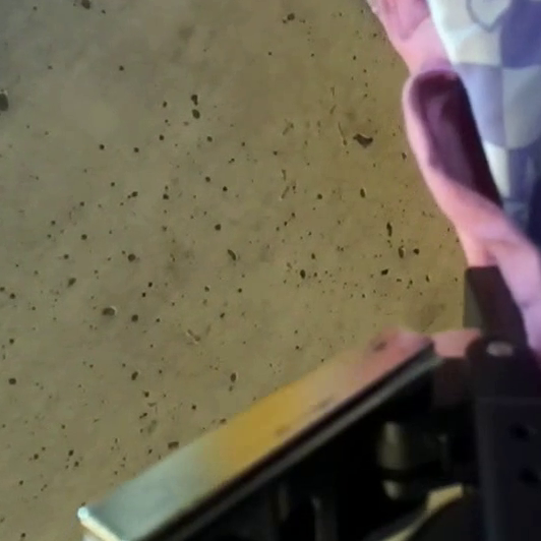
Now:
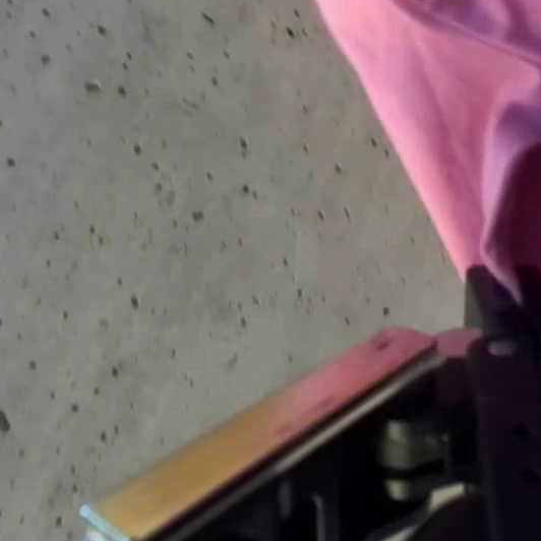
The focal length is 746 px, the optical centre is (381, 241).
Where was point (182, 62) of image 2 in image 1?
[197, 298]
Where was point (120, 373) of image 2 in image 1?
out of view
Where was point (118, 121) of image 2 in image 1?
[123, 349]
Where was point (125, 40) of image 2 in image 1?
[151, 273]
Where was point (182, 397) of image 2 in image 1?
out of view
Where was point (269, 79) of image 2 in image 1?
[273, 320]
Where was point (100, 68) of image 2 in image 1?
[120, 298]
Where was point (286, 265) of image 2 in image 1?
hidden
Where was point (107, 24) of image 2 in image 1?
[138, 257]
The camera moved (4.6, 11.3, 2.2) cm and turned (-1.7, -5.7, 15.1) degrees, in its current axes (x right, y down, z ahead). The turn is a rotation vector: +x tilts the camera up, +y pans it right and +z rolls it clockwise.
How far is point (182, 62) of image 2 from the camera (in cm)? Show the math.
In image 1: (197, 298)
Lens distortion: small
With the camera's turn undone = (197, 298) rotated by (1.7, 5.7, -15.1) degrees = (291, 311)
Parallax in y = 311 - 62 = 249 px
Pixels from centre = 311 - 241 = 70 px
Depth = (focal length * move down - pixels from centre * move ahead) / parallax = (746 * 11.3 - 70 * 2.2) / 249 = (8429.8 - 154) / 249 = 8275.8 / 249 = 33.2 cm
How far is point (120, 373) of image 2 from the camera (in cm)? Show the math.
In image 1: out of view, so can't triangulate
Depth by eye ≈ 31.5 cm
